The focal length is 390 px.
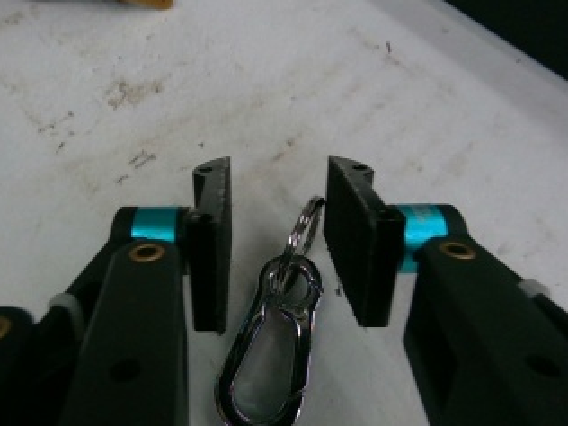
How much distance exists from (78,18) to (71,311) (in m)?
0.144

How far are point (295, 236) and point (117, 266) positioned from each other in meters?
0.062

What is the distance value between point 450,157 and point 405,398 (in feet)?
0.255

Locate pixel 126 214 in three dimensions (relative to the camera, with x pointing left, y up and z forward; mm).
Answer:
(35, 0, 84)

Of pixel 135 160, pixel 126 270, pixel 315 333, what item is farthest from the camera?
pixel 135 160

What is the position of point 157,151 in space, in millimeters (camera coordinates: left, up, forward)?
(44, 21, 131)

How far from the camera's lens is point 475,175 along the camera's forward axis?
0.134 m

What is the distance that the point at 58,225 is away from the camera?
0.386 feet

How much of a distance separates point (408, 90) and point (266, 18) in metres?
0.065

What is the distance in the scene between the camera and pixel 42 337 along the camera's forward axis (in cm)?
5.8

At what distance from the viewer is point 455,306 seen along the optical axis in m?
0.064

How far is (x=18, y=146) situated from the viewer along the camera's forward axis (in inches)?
5.09

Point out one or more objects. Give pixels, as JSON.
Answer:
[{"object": "small key ring", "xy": [304, 221]}]

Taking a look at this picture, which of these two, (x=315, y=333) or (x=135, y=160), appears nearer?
(x=315, y=333)

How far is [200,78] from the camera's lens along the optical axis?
0.479 ft

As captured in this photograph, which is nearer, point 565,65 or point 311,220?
point 311,220

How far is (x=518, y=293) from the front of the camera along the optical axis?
6.7 cm

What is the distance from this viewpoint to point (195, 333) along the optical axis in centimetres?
10.6
